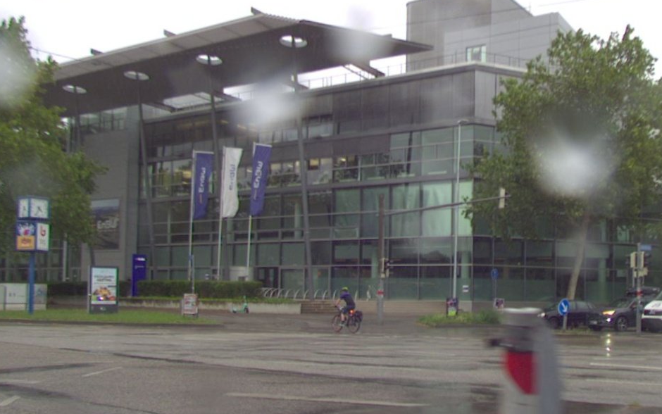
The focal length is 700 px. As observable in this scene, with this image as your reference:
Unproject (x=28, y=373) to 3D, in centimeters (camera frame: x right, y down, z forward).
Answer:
(-466, 253, 1123)

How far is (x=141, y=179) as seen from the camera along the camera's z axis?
226 ft

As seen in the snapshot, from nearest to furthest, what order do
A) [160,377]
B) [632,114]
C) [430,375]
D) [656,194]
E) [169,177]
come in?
[160,377] → [430,375] → [632,114] → [656,194] → [169,177]

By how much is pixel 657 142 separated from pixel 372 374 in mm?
27352

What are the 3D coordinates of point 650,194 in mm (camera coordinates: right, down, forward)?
(17097, -680, 36340)

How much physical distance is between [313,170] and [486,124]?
1451 centimetres

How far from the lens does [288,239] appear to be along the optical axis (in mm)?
57237

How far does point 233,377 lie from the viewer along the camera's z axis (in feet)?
36.8

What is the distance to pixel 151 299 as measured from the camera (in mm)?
46116

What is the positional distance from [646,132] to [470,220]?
10624 mm

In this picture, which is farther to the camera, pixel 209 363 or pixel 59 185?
pixel 59 185

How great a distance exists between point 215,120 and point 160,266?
19135mm

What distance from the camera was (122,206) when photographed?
6717 cm

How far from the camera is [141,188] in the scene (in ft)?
225

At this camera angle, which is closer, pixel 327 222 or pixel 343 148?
pixel 343 148

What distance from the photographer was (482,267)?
47.6m

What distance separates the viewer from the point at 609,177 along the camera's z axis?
109 ft

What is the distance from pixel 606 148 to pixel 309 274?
2760 centimetres

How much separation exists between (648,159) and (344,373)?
28.8 m

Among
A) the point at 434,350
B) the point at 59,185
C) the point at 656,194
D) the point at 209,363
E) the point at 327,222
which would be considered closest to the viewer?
the point at 209,363

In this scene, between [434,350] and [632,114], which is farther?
[632,114]

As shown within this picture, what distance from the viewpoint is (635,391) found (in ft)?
33.5

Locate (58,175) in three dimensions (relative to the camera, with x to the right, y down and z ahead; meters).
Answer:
(-15.93, -1.71, 43.42)
